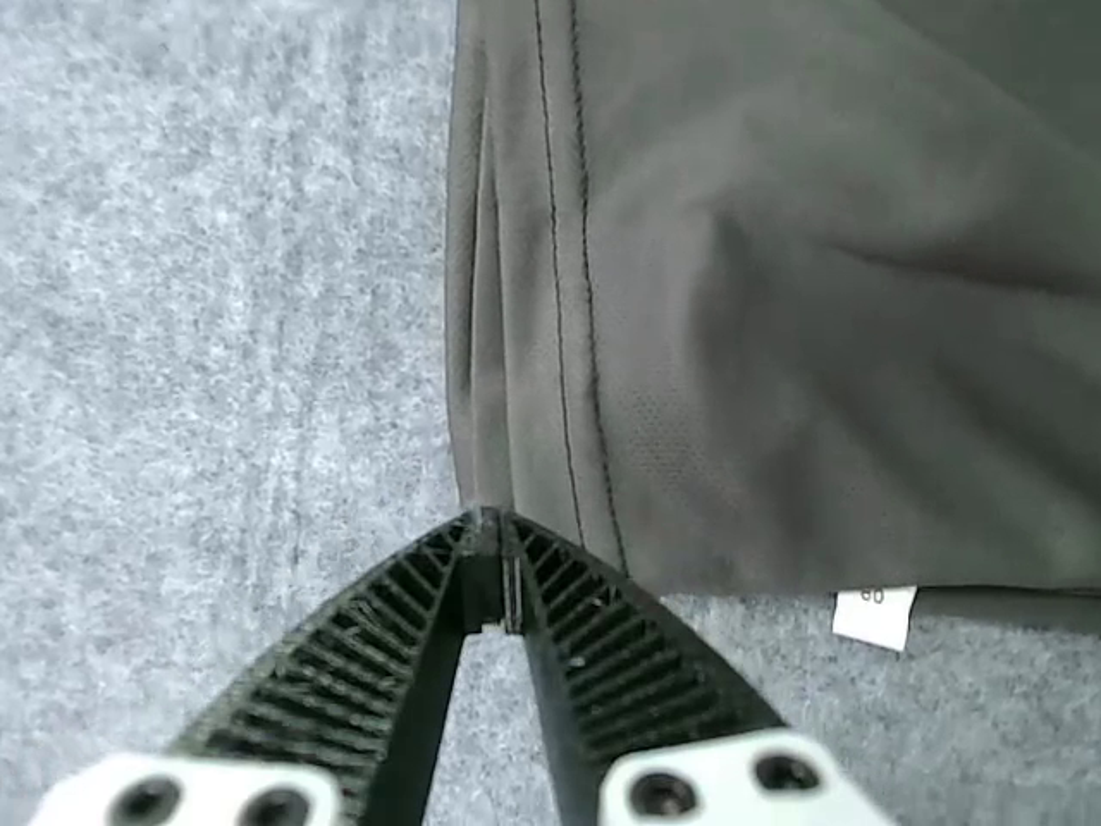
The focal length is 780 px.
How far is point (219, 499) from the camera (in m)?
0.17
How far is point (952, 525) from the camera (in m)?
0.16
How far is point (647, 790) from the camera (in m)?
0.07
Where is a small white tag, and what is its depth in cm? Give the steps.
Position in the image: (873, 615)
Edges: (836, 605), (908, 619)
Size in the image = sqrt((908 - 836)**2 + (619 - 605)**2) = 73 px
Actual size ~ 1.5 cm
Distance = focal length * actual size / size in the image = 780 * 1.5 / 73 = 16.0 cm
